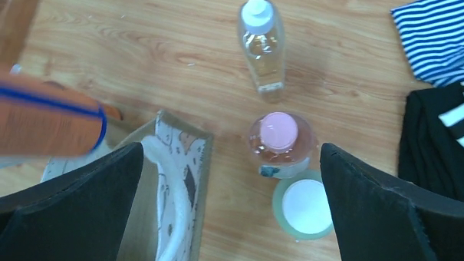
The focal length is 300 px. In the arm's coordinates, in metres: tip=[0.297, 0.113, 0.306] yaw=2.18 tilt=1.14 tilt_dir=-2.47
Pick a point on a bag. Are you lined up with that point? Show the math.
Bag: at (176, 239)
Where the gripper would land, going straight down: (265, 180)
Offset right in the image ≈ -0.077 m
Offset up in the image ≈ -0.061 m
Image right, in the arm's axes = (cos(yaw), sin(yaw)) = (cos(2.18), sin(2.18)) = (-0.572, 0.820)
Image up, in the arm's axes = (-sin(yaw), cos(yaw)) = (-0.820, -0.572)
Move = offset right × image right + offset up × image up = -0.077 × (-0.572, 0.820) + (-0.061) × (-0.820, -0.572) = (0.094, -0.028) m
Goal = tip + move = (0.297, 0.113) + (0.094, -0.028) = (0.391, 0.085) m
Length of the move = √(0.094² + (-0.028)²) = 0.098 m
Lined up (within 0.02 m)? 0.098 ≥ 0.02, so no
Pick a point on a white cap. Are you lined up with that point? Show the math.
White cap: at (258, 11)
Where the gripper would land, going straight down: (265, 180)
Offset right in the image ≈ 0.008 m, ignoring height (the point only appears left of the landing spot because of the viewpoint)
Offset up in the image ≈ 0.147 m
Image right, in the arm's axes = (cos(yaw), sin(yaw)) = (cos(2.18), sin(2.18)) = (-0.572, 0.820)
Image up, in the arm's axes = (-sin(yaw), cos(yaw)) = (-0.820, -0.572)
Move = offset right × image right + offset up × image up = 0.008 × (-0.572, 0.820) + 0.147 × (-0.820, -0.572) = (-0.125, -0.078) m
Goal = tip + move = (0.297, 0.113) + (-0.125, -0.078) = (0.172, 0.035) m
Length of the move = √((-0.125)² + (-0.078)²) = 0.147 m
Lined up (within 0.02 m)? 0.147 ≥ 0.02, so no
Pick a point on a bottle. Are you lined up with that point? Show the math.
Bottle: at (261, 34)
Where the gripper would land, going straight down: (265, 180)
Offset right in the image ≈ 0.009 m
Offset up in the image ≈ 0.135 m
Image right, in the arm's axes = (cos(yaw), sin(yaw)) = (cos(2.18), sin(2.18)) = (-0.572, 0.820)
Image up, in the arm's axes = (-sin(yaw), cos(yaw)) = (-0.820, -0.572)
Move = offset right × image right + offset up × image up = 0.009 × (-0.572, 0.820) + 0.135 × (-0.820, -0.572) = (-0.116, -0.070) m
Goal = tip + move = (0.297, 0.113) + (-0.116, -0.070) = (0.181, 0.043) m
Length of the move = √((-0.116)² + (-0.070)²) = 0.135 m
Lined up (within 0.02 m)? 0.135 ≥ 0.02, so no
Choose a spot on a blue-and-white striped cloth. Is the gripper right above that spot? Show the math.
Blue-and-white striped cloth: at (443, 28)
Where the gripper would land, going straight down: (265, 180)
Offset right in the image ≈ 0.263 m
Offset up in the image ≈ 0.209 m
Image right, in the arm's axes = (cos(yaw), sin(yaw)) = (cos(2.18), sin(2.18)) = (-0.572, 0.820)
Image up, in the arm's axes = (-sin(yaw), cos(yaw)) = (-0.820, -0.572)
Move = offset right × image right + offset up × image up = 0.263 × (-0.572, 0.820) + 0.209 × (-0.820, -0.572) = (-0.322, 0.096) m
Goal = tip + move = (0.297, 0.113) + (-0.322, 0.096) = (-0.025, 0.209) m
Length of the move = √((-0.322)² + 0.096²) = 0.336 m
Lined up (within 0.02 m)? 0.336 ≥ 0.02, so no
